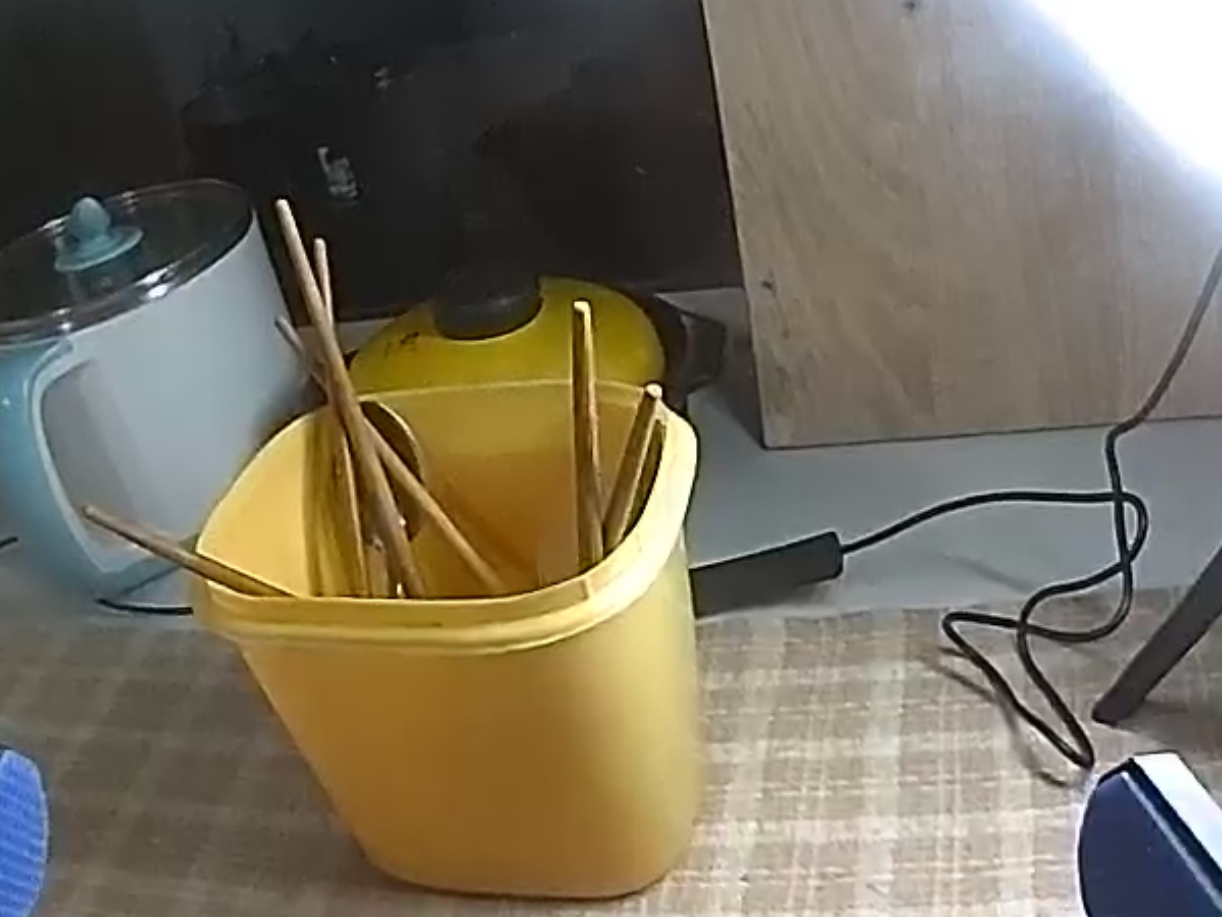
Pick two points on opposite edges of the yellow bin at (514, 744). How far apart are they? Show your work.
Physical size ≈ 17.0 cm
Edge pixels: (438, 389), (451, 888)
Apparent size = sqrt((451 - 438)^2 + (888 - 389)^2) = 499 px
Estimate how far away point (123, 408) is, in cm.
57.2
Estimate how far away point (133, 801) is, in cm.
47.4
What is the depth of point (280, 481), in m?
0.411
